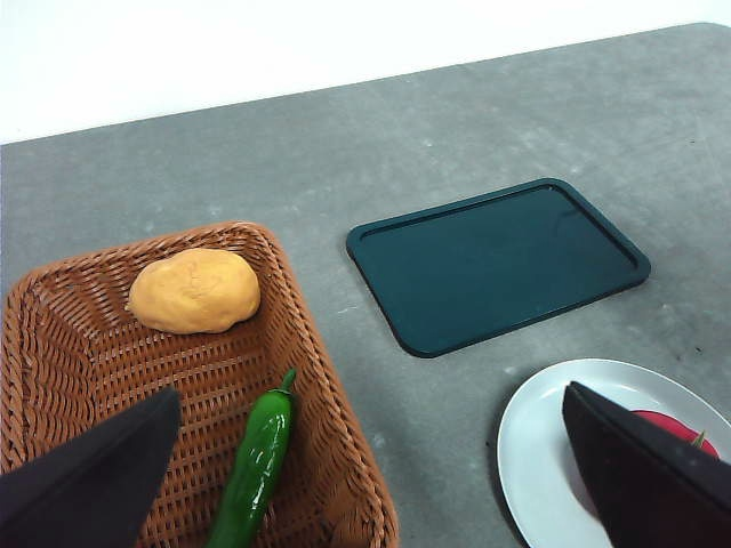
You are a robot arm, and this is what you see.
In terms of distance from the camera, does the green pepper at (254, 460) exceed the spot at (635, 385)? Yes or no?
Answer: no
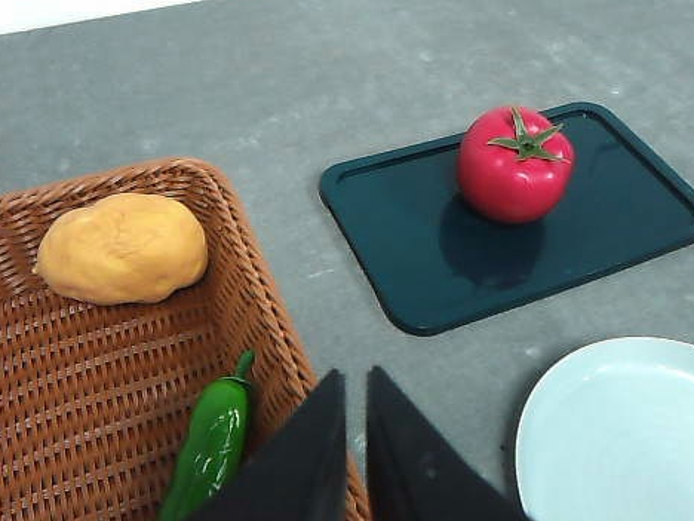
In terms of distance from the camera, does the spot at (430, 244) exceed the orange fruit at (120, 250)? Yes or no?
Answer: yes
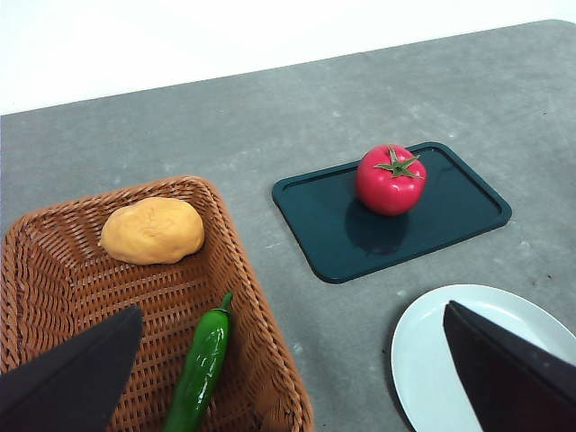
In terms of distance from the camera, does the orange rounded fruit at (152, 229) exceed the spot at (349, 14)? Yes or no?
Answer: no
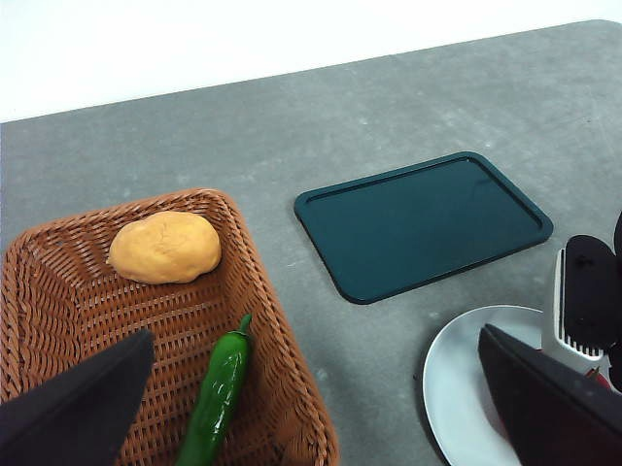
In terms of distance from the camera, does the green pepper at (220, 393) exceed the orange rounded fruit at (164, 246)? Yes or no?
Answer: no
